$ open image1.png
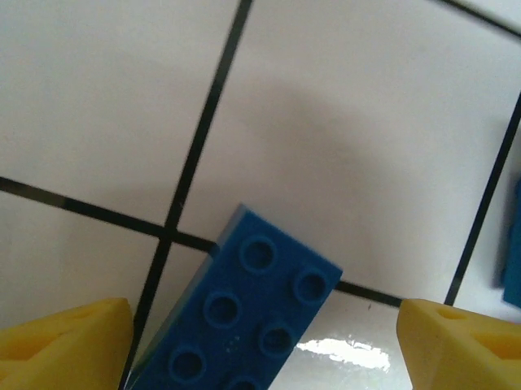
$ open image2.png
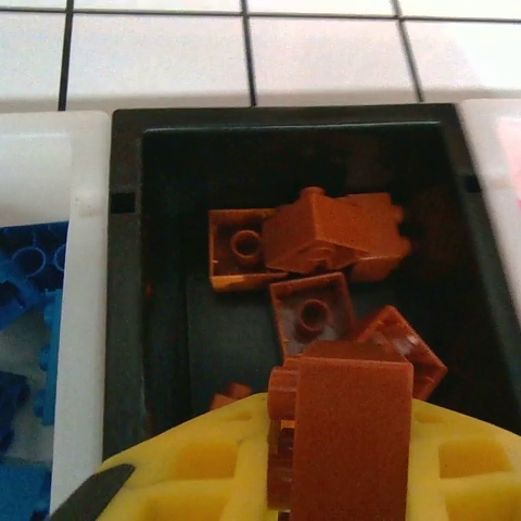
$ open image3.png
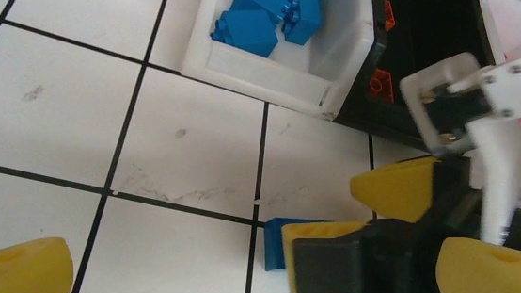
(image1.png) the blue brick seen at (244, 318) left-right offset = Left: 0.005 metres.
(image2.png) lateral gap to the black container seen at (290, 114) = Left: 0.012 metres.
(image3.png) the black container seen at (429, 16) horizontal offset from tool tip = Right: 0.187 metres.
